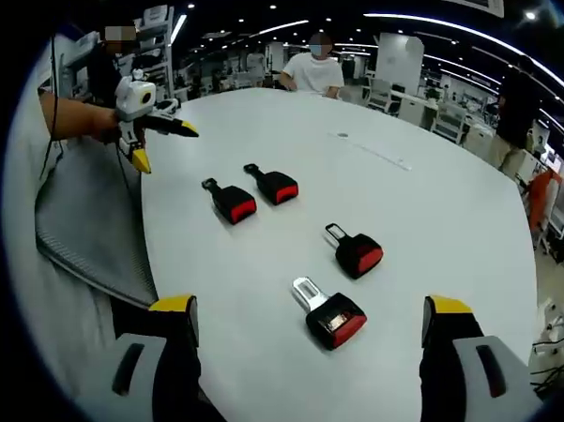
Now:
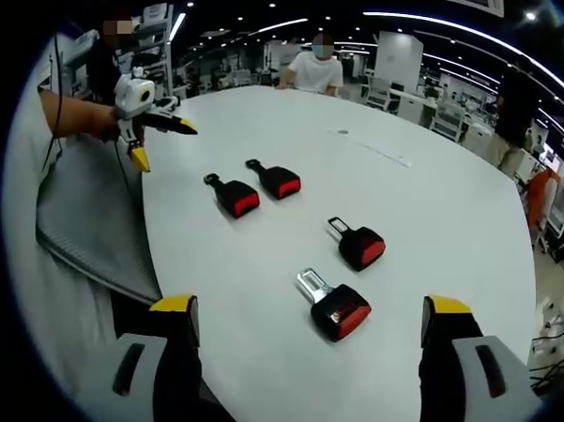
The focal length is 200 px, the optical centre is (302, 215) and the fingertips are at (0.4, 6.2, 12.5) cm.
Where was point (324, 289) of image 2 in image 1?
[320, 297]
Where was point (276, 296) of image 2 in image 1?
[272, 303]
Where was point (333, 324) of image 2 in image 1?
[328, 333]
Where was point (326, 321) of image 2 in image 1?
[321, 330]
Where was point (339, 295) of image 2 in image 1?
[334, 304]
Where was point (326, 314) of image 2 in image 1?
[321, 323]
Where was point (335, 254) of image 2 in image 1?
[332, 261]
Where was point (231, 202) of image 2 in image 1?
[228, 207]
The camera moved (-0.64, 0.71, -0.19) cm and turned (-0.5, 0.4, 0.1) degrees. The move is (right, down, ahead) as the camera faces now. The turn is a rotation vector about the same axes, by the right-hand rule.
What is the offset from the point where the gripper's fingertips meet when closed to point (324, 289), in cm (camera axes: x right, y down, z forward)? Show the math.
Same point in image 1: (320, 297)
Lens distortion: small
Without the rotation = (320, 297) rotated by (0.5, -0.4, -0.1) degrees = (319, 295)
Parallax in y = 295 - 289 = 6 px, too small to triangulate
Depth by eye ≈ 23.5 cm
Right of the camera ≈ 2.7 cm
Down from the camera ≈ 9.1 cm
Offset = (right, down, depth) - fingertips = (2.7, 9.1, 23.5) - (0.4, 6.2, 12.5) = (2.3, 2.9, 11.0) cm
Would the fingertips close on that exact spot? no
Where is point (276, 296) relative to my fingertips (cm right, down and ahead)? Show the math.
Same point in image 1: (272, 303)
Lens distortion: small
Without the rotation = (272, 303) rotated by (0.5, -0.4, -0.1) degrees = (271, 301)
Parallax in x = 271 - 276 = -5 px, too small to triangulate
Depth by eye ≈ 22.5 cm
Right of the camera ≈ -3.1 cm
Down from the camera ≈ 9.8 cm
Offset = (right, down, depth) - fingertips = (-3.1, 9.8, 22.5) - (0.4, 6.2, 12.5) = (-3.5, 3.6, 10.0) cm
Would the fingertips close on that exact spot? no
